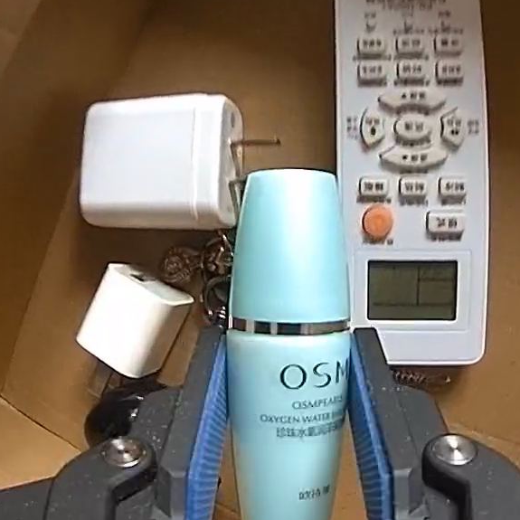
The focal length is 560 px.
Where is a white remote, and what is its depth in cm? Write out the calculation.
Pixel: (406, 14)
Edge pixels: (338, 160), (487, 157)
Size in the image = sqrt((487 - 338)**2 + (160 - 157)**2) = 149 px
Physical size ~ 4.5 cm
Distance from the camera = focal length * physical size / size in the image = 560 * 4.5 / 149 = 16.9 cm
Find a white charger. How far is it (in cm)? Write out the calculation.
Pixel: (160, 160)
Edge pixels: (158, 228), (162, 96)
Size in the image = sqrt((162 - 158)**2 + (228 - 96)**2) = 132 px
Physical size ~ 4.2 cm
Distance from the camera = focal length * physical size / size in the image = 560 * 4.2 / 132 = 17.8 cm
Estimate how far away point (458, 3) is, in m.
0.161
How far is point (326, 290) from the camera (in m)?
0.110
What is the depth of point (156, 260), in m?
0.193
